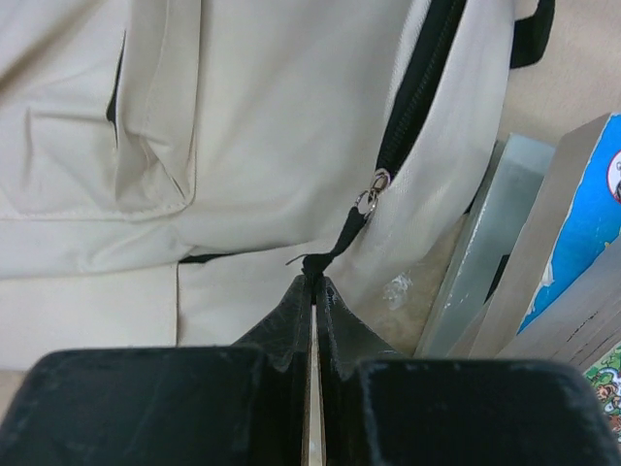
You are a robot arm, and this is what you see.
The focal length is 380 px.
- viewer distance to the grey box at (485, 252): 0.202 metres
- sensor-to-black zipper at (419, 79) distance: 0.125 metres
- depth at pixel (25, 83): 0.202 metres
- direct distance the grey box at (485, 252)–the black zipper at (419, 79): 0.112 metres
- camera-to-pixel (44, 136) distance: 0.199 metres
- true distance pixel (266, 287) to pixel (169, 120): 0.104 metres
